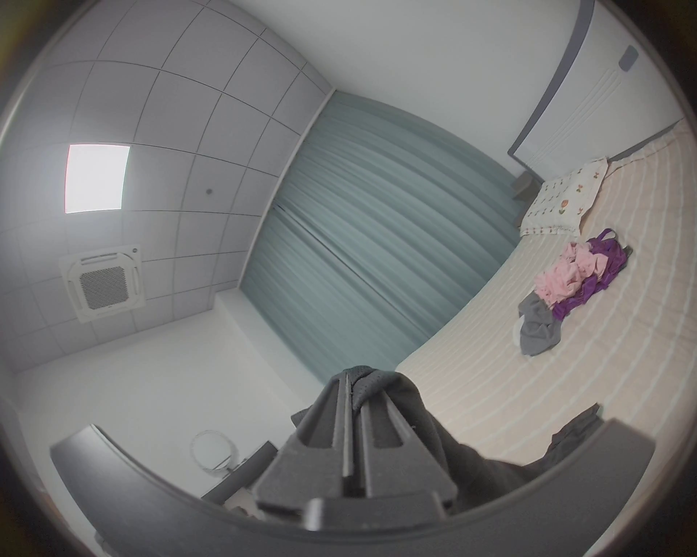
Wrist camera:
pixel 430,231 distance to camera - 63.0 in.
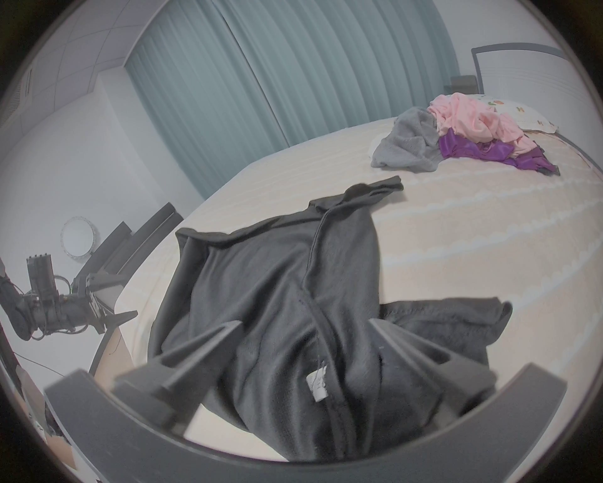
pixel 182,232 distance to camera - 11.8 in.
